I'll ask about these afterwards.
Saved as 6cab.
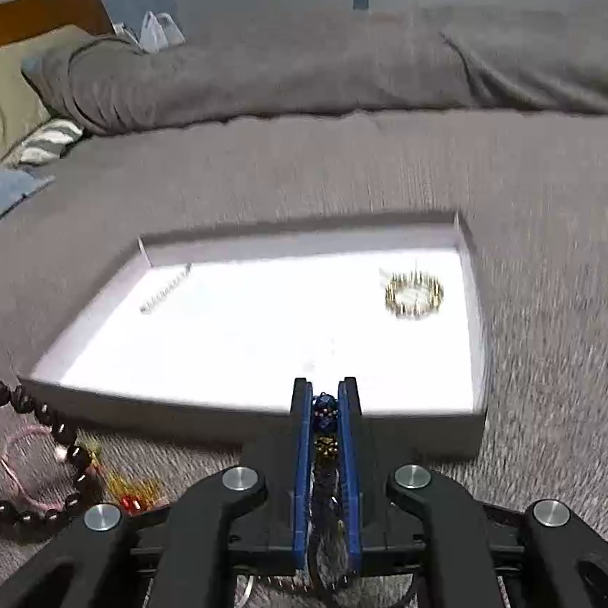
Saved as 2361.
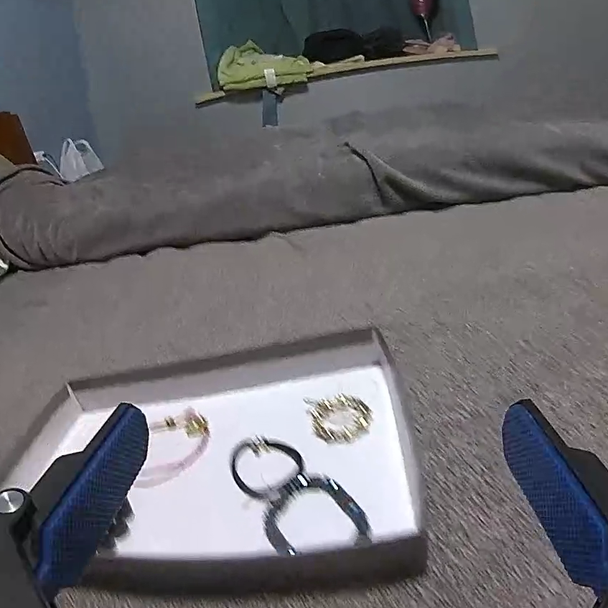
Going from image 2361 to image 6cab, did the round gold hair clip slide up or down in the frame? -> Up
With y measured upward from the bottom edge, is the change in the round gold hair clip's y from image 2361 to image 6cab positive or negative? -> Positive
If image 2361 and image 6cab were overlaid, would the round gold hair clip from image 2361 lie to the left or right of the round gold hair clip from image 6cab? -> Left
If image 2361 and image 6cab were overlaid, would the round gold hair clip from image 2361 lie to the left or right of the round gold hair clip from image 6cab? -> Left
